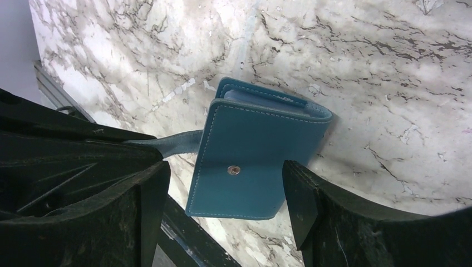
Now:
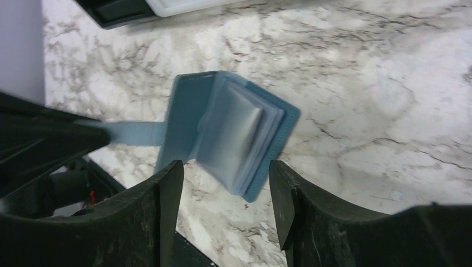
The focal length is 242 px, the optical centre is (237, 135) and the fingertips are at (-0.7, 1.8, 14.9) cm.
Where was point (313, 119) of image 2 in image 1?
[372, 150]
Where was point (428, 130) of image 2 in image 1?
out of view
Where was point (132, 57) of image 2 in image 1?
[132, 14]
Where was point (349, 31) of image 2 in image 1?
[467, 41]
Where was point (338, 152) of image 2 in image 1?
[399, 197]
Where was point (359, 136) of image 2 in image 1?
[435, 186]
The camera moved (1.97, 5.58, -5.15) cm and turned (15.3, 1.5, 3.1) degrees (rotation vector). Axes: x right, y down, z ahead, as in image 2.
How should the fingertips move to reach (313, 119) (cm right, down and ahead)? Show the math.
Same point in image 1: (372, 150)
Lens distortion: small
Corrected for the turn = (372, 150) rotated by (-15.3, -1.5, -3.1) degrees = (373, 209)
Parallax in y = 209 - 119 = 90 px
Pixels from centre = 209 - 135 = 74 px
Depth = (focal length × move down - pixels from centre × move ahead) / parallax = (242 × 5.58 - 74 × (-5.15)) / 90 = (1350.36 - (-381.1)) / 90 = 1731.46 / 90 = 19.2 cm
Right of the camera = (x - centre x) × depth / focal length = (313 - 237) × 19.2 / 242 = 6.0 cm
Down from the camera = (y - centre y) × depth / focal length = (119 - 135) × 19.2 / 242 = -1.3 cm
Offset = (right, down, depth) - fingertips = (6.0, -1.3, 19.2) - (-0.7, 1.8, 14.9) = (6.7, -3.1, 4.3) cm
Between the fingers? no
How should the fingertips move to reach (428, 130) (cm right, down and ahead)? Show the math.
Same point in image 1: out of view, so can't triangulate
Depth by eye ≈ 14.9 cm
Right of the camera = (x - centre x) × depth / focal length = (428 - 237) × 14.9 / 242 = 11.8 cm
Down from the camera = (y - centre y) × depth / focal length = (130 - 135) × 14.9 / 242 = -0.3 cm
Offset = (right, down, depth) - fingertips = (11.8, -0.3, 14.9) - (-0.7, 1.8, 14.9) = (12.5, -2.1, 0.0) cm
Between the fingers? no
